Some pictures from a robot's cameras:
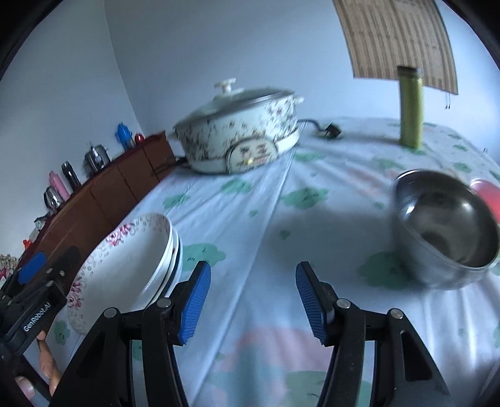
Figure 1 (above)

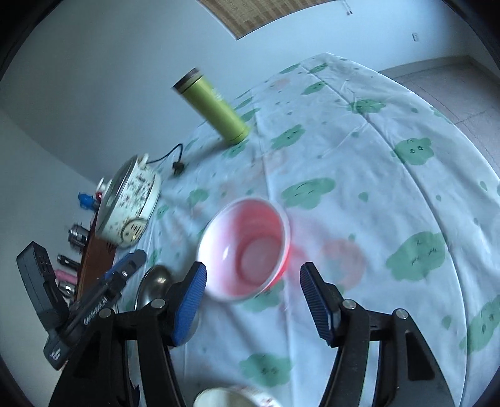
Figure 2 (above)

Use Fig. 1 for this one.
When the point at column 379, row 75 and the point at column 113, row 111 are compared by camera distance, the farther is the point at column 113, row 111.
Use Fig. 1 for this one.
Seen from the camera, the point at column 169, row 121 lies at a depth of 78.0 in.
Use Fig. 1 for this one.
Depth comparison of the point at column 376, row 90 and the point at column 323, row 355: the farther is the point at column 376, row 90.
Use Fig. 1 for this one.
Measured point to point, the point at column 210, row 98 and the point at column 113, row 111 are 53.0 in apart.
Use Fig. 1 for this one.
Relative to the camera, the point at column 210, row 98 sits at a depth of 65.6 in.
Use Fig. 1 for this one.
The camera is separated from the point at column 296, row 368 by 4.0 in.
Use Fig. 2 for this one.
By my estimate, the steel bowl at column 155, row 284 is 10.3 in from the camera.
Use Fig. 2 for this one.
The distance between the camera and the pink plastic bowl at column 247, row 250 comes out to 9.8 in.
